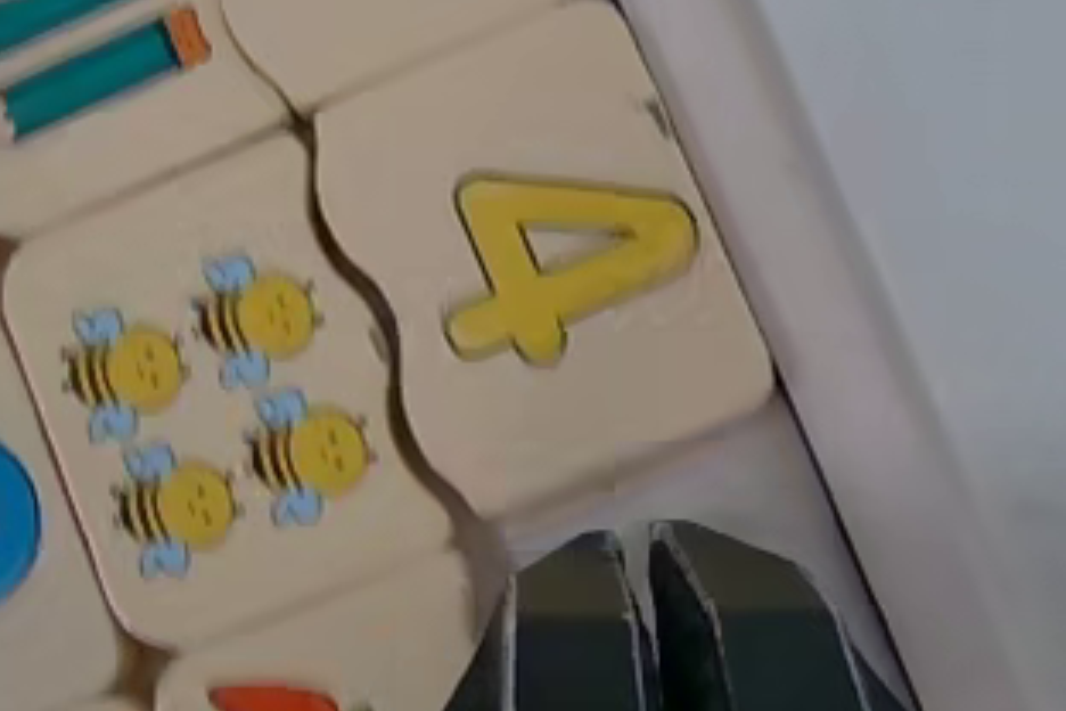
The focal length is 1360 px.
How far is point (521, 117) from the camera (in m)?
0.11
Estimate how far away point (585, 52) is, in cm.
10.9
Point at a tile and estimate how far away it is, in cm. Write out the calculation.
Location: (510, 189)
Edges: (447, 58), (622, 466)
Apparent size = sqrt((622 - 447)^2 + (466 - 58)^2) = 444 px
Real size ≈ 3.6 cm
Depth = focal length * real size / apparent size = 1360 * 3.6 / 444 = 11.0 cm
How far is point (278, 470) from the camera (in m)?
0.11
